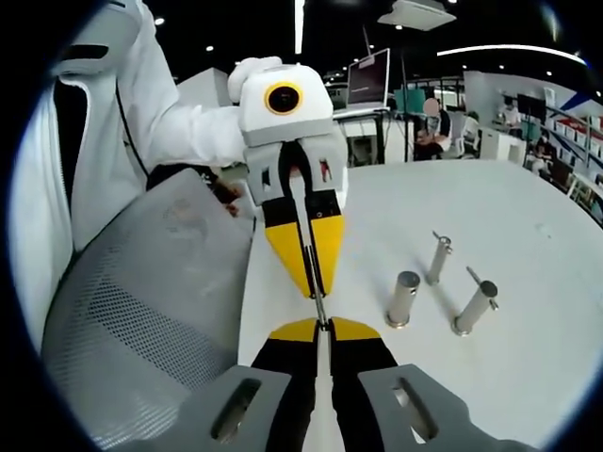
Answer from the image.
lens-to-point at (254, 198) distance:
139 mm
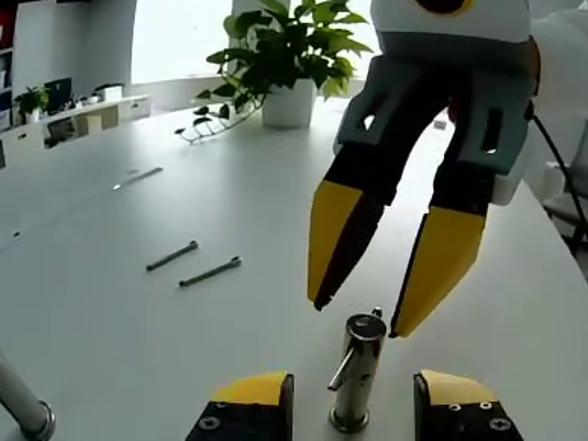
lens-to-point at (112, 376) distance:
144 mm
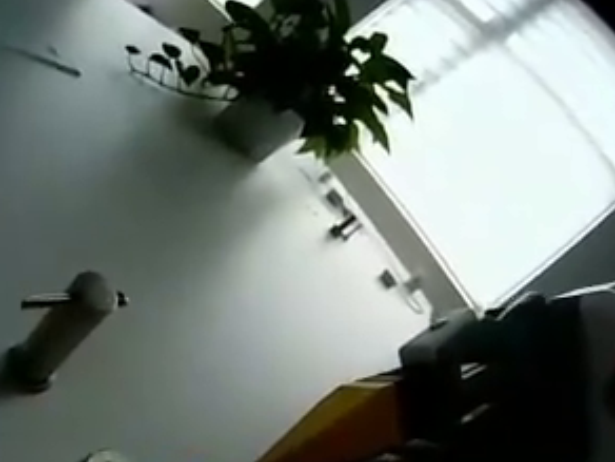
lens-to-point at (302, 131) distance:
762 mm
